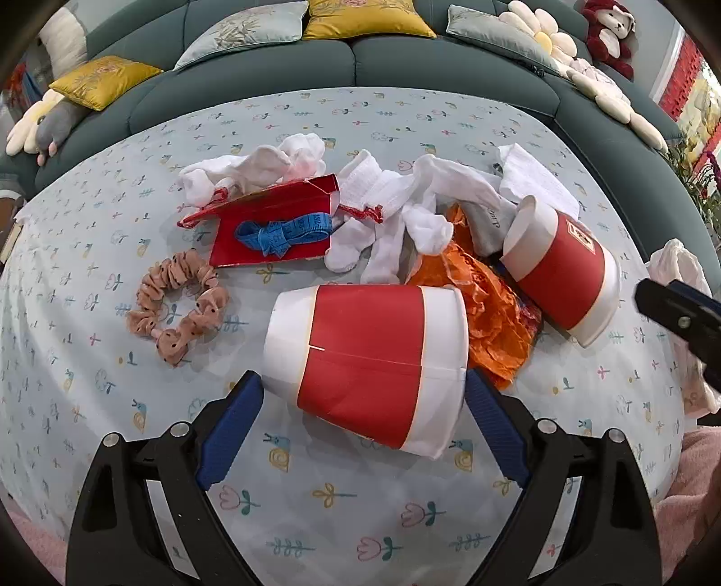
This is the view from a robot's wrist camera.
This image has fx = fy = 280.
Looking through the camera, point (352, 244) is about 6.8 in away.
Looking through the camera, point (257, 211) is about 6.6 in away.
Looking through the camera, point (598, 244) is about 5.4 in away.
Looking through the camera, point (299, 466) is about 4.7 in away.
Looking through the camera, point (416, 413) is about 4.1 in away.
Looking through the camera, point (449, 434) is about 4.1 in away.
